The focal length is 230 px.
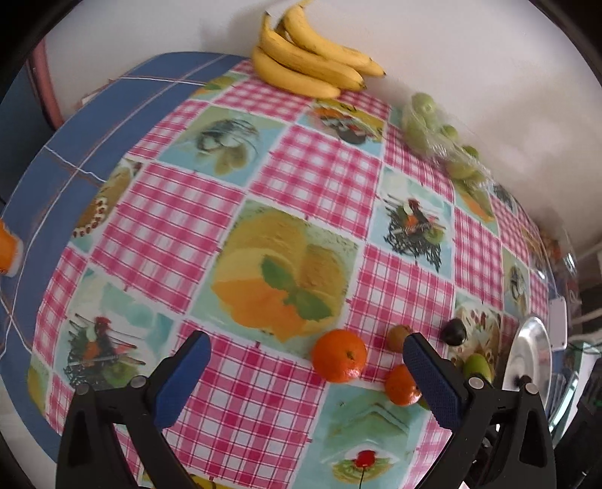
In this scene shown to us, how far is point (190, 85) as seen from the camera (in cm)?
25.5

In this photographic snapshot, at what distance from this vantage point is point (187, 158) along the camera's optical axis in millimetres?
207

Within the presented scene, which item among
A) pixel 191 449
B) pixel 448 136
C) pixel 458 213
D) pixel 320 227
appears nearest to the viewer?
pixel 191 449

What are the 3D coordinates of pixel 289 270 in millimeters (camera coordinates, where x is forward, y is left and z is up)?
(193, 13, -4)

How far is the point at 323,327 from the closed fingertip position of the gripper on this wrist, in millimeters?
57

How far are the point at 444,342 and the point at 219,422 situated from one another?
0.221 m

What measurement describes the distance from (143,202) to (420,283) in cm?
29.2

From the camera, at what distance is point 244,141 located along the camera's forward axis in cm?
22.9

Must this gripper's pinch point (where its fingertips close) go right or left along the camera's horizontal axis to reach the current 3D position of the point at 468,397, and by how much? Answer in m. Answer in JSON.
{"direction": "right", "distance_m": 0.058}

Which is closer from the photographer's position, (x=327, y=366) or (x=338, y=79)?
(x=327, y=366)

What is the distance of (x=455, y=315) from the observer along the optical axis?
0.713 feet

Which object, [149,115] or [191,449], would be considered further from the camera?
[149,115]

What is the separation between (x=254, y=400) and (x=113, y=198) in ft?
0.787

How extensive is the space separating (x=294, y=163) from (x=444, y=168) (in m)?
0.248

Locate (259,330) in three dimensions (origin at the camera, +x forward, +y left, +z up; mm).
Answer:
(171, 36, -51)

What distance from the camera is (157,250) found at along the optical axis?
0.563 feet

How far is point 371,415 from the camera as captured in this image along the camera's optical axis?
0.540 feet

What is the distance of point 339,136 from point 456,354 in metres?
0.300

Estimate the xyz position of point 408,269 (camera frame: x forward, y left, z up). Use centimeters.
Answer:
(22.1, -10.7, -0.4)

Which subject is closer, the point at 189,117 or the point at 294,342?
the point at 294,342

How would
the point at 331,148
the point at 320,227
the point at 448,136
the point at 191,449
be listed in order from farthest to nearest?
the point at 448,136
the point at 331,148
the point at 320,227
the point at 191,449

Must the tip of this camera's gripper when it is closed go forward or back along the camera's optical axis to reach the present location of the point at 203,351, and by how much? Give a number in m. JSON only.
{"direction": "back", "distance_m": 0.035}

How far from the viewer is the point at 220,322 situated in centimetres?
16.6

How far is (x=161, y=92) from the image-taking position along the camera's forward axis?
240 millimetres

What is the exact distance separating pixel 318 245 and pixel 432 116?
1.099 feet

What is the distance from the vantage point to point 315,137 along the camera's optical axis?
25.4 cm

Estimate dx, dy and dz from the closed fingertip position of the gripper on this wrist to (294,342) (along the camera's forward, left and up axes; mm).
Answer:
(44, 8, -26)
